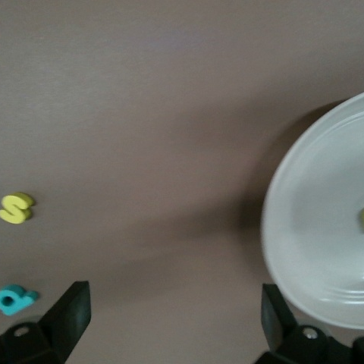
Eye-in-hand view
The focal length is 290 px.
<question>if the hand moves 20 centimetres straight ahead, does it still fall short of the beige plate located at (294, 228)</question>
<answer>no</answer>
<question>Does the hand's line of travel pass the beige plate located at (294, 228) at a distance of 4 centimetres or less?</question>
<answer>no</answer>
